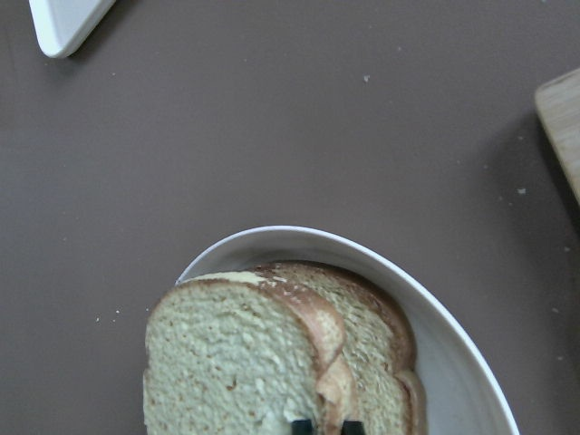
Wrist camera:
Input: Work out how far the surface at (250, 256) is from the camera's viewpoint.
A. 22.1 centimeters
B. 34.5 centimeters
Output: A
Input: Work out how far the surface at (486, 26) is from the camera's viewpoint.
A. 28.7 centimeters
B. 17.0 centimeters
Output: B
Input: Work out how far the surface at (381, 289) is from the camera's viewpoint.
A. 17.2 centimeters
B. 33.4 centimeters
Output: A
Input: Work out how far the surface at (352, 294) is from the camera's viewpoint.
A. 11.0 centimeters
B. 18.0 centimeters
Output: B
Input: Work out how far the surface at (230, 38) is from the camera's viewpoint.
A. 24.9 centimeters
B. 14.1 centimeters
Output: A
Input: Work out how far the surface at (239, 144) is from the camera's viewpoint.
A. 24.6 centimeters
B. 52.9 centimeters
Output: A
